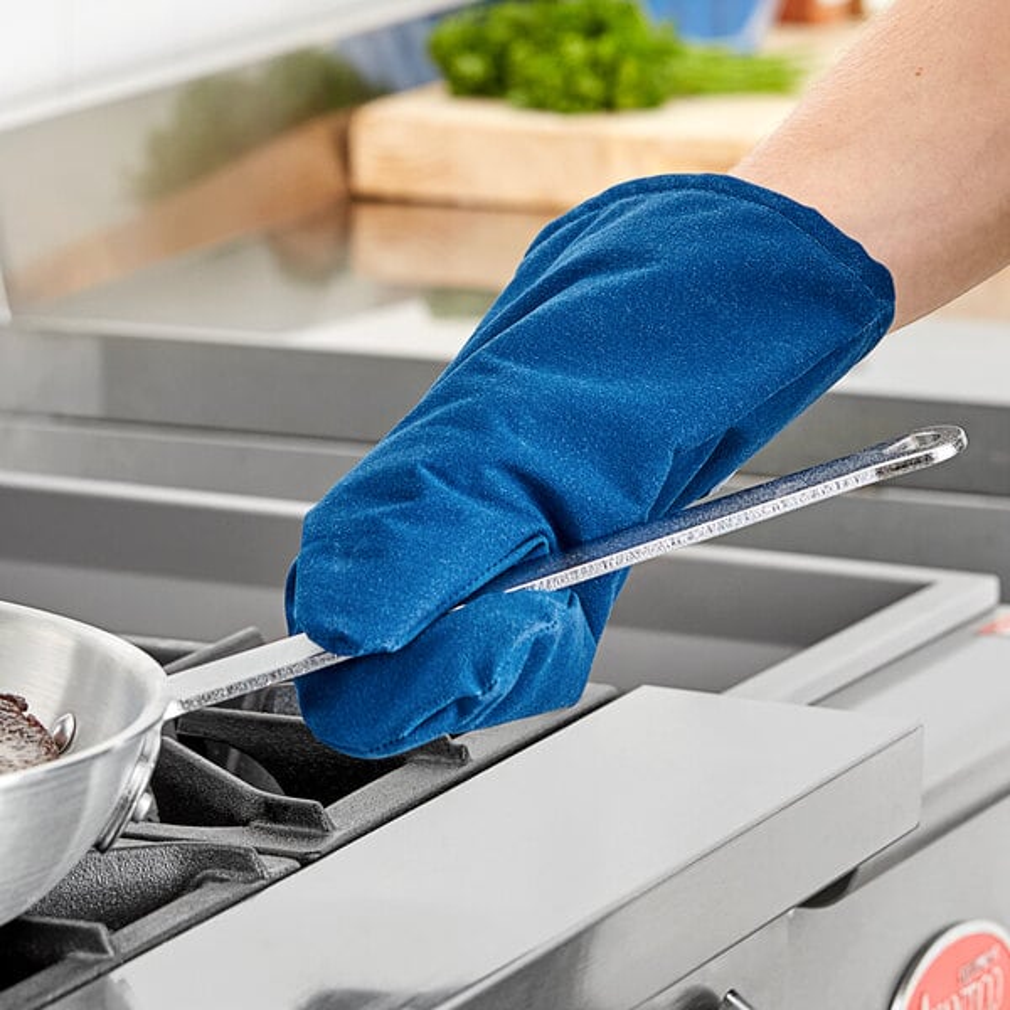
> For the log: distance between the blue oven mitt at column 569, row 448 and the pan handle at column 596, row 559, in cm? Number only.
5.3
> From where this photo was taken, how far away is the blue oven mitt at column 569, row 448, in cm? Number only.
122.3
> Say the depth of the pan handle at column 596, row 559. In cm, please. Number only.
118.7
